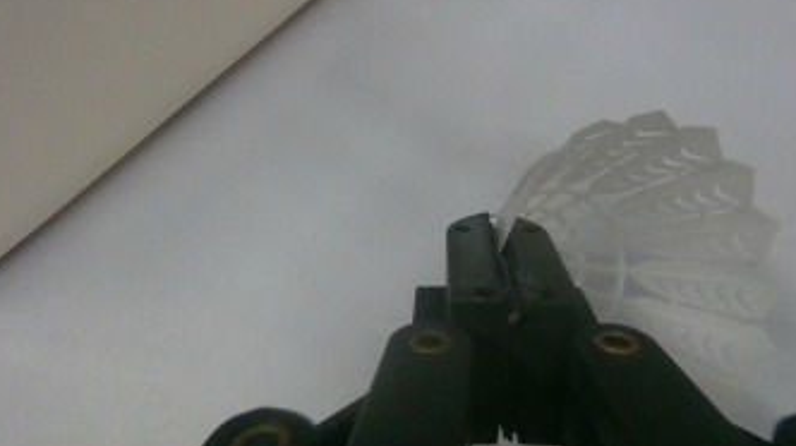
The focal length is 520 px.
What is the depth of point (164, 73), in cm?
18.3
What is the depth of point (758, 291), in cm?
14.2
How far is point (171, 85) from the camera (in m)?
0.188
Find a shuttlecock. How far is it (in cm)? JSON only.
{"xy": [665, 243], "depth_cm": 14.3}
